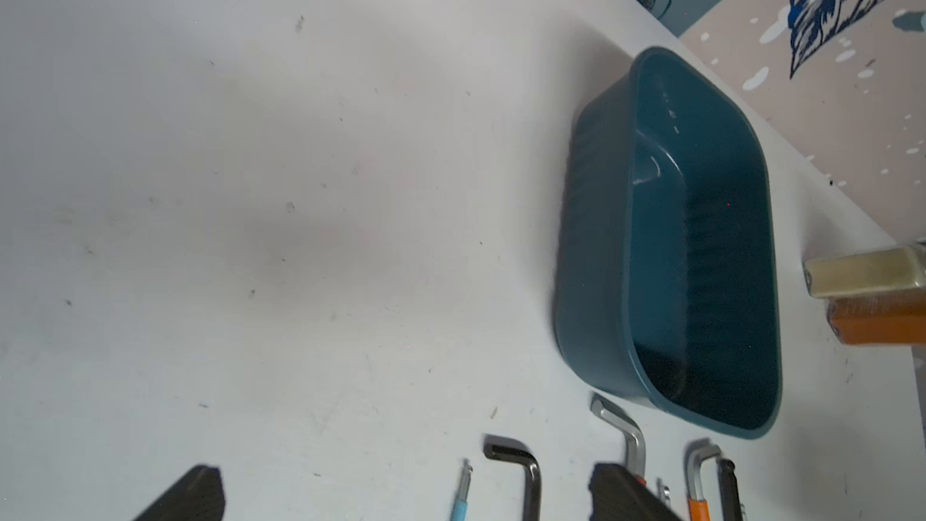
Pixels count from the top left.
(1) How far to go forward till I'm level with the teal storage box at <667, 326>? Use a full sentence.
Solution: Counting only the direction the gripper points, the teal storage box at <667, 326> is ahead of the jaw tips by 21.1 cm.
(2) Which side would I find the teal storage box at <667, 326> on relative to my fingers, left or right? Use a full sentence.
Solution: Relative to the gripper, the teal storage box at <667, 326> is on the right.
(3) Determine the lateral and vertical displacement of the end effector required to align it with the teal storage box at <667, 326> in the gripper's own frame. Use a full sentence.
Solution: The sideways and vertical offset from the gripper's axis to the teal storage box at <667, 326> is 21.7 cm to the right and 11.5 cm down.
